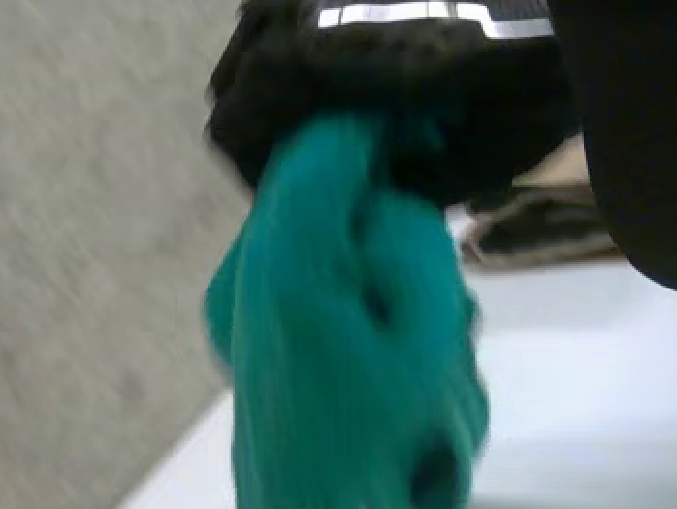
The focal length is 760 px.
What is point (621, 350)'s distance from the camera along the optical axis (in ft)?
1.705

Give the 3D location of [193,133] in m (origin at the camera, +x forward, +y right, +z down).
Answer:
(0.796, -0.155, -0.130)

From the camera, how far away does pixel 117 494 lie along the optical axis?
67.3 cm

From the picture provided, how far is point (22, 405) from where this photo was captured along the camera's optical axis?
61.9cm

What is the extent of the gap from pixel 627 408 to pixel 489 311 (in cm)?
18.3

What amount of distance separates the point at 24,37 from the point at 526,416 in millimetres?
530

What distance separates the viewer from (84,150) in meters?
0.695

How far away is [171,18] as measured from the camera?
0.798 metres

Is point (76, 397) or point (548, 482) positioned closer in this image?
point (548, 482)

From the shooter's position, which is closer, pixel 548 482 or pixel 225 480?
pixel 548 482

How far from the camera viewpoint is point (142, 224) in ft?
2.404

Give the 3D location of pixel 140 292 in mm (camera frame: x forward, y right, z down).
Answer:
(720, -190, 36)

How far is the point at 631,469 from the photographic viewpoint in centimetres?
43.1

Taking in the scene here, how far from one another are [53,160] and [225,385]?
284mm

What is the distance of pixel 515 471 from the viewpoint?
0.470 metres

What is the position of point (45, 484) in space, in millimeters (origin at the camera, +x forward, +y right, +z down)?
(625, -244, 192)

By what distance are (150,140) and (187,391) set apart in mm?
252

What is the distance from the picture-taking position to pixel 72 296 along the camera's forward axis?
0.665 m

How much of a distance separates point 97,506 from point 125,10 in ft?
1.575

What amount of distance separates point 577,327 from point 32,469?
1.445ft
